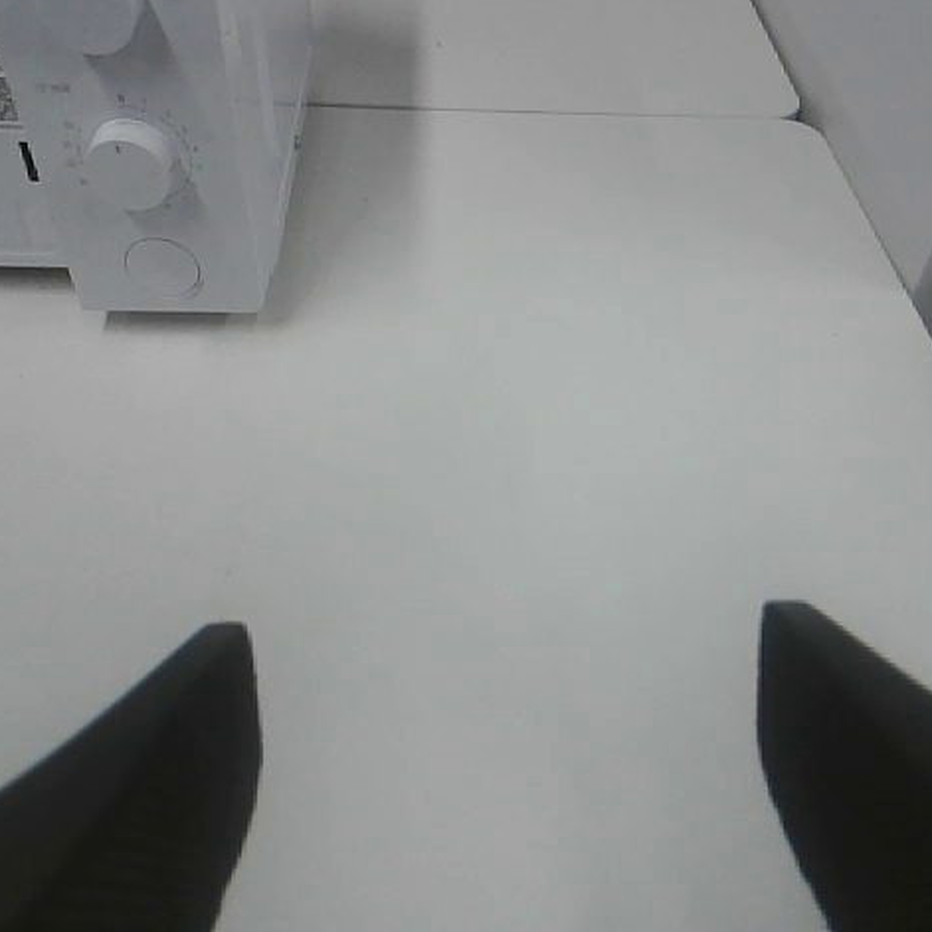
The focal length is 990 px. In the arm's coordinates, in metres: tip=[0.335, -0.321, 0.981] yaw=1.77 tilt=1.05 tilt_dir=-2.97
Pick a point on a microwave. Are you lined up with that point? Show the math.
Microwave: at (92, 129)
Where the gripper would land, going straight down: below the picture
Offset right in the picture ≈ -0.160 m
Offset up in the picture ≈ 0.321 m
Picture right, in the arm's axes = (cos(yaw), sin(yaw)) = (cos(1.77), sin(1.77)) = (-0.198, 0.980)
Picture up, in the arm's axes = (-sin(yaw), cos(yaw)) = (-0.980, -0.198)
Move = offset right * picture right + offset up * picture up = -0.160 * (-0.198, 0.980) + 0.321 * (-0.980, -0.198) = (-0.283, -0.220) m
New position = tip + move = (0.335, -0.321) + (-0.283, -0.220) = (0.052, -0.541) m
Distance to move = sqrt((-0.283)^2 + (-0.220)^2) = 0.358 m
Lined up (within 0.02 m)? 0.358 >= 0.02, so no
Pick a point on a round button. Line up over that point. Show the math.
Round button: at (163, 268)
Where the gripper would land, going straight down: below the picture
Offset right in the picture ≈ -0.143 m
Offset up in the picture ≈ 0.318 m
Picture right, in the arm's axes = (cos(yaw), sin(yaw)) = (cos(1.77), sin(1.77)) = (-0.198, 0.980)
Picture up, in the arm's axes = (-sin(yaw), cos(yaw)) = (-0.980, -0.198)
Move = offset right * picture right + offset up * picture up = -0.143 * (-0.198, 0.980) + 0.318 * (-0.980, -0.198) = (-0.283, -0.203) m
New position = tip + move = (0.335, -0.321) + (-0.283, -0.203) = (0.052, -0.524) m
Distance to move = sqrt((-0.283)^2 + (-0.203)^2) = 0.348 m
Lined up before moving (within 0.02 m)? 0.348 >= 0.02, so no
